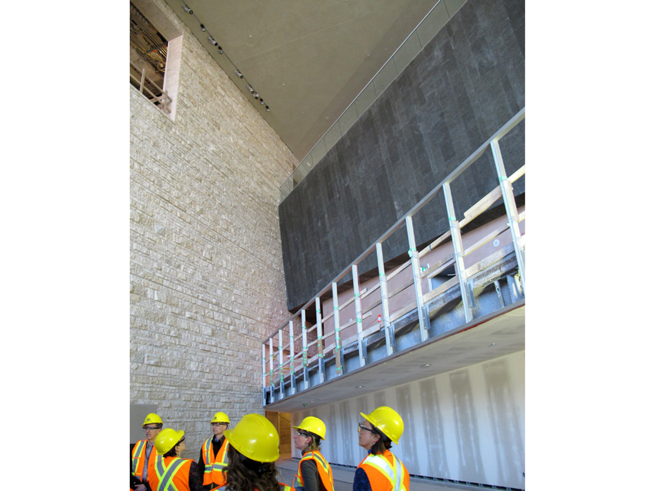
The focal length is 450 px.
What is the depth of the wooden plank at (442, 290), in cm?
434.0
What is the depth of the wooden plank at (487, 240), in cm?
378.3
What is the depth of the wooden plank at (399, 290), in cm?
480.5
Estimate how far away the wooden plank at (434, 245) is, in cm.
453.1
